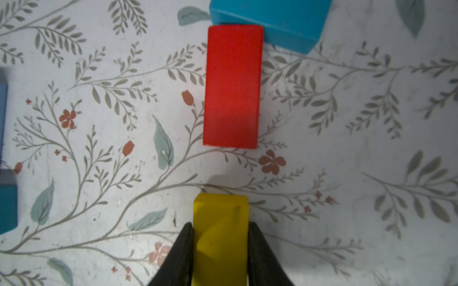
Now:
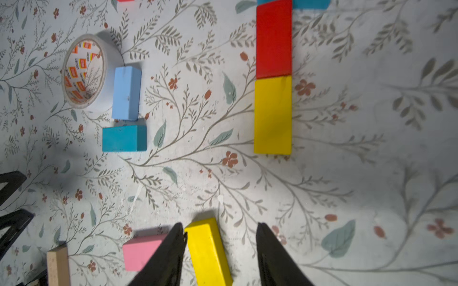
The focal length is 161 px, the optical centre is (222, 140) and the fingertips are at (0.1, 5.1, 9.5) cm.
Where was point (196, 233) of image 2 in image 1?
out of view
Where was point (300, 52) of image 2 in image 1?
[269, 108]
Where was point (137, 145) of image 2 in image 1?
out of view
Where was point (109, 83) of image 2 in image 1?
out of view
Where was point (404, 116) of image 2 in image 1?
[385, 219]
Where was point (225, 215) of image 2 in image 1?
out of view
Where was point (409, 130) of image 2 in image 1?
[389, 238]
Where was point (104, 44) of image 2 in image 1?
out of view
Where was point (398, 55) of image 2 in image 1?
[386, 140]
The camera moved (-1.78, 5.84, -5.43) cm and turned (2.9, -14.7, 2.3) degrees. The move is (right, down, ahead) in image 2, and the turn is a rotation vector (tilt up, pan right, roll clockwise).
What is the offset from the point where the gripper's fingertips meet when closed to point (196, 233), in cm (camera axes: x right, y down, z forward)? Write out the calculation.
Same point in image 1: out of view, so can't triangulate
Estimated depth ≈ 15.6 cm
Right of the camera ≈ -2.5 cm
Down from the camera ≈ 8.5 cm
From the fingertips = (right, down, depth) − fingertips = (-2.5, 8.5, 15.6) − (0.1, 5.1, 9.5) = (-2.6, 3.4, 6.1) cm
Between the fingers? no
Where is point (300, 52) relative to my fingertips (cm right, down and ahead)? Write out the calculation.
Same point in image 1: (269, 108)
Lens distortion: small
Corrected for the turn = (269, 108) rotated by (-2.9, 14.7, -2.3) degrees = (316, 110)
Disparity in y = 110 − 52 = 58 px
Pixels from centre = 110 − 140 = -30 px
Depth = (focal length × move down − pixels from centre × move ahead) / disparity = (161 × 5.84 − (-30) × (-5.43)) / 58 = (940.24 − 162.9) / 58 = 777.34 / 58 = 13.4 cm
Right of the camera ≈ 6.6 cm
Down from the camera ≈ -6.9 cm
From the fingertips = (right, down, depth) − fingertips = (6.6, -6.9, 13.4) − (0.1, 5.1, 9.5) = (6.5, -12.0, 3.9) cm
Between the fingers? no
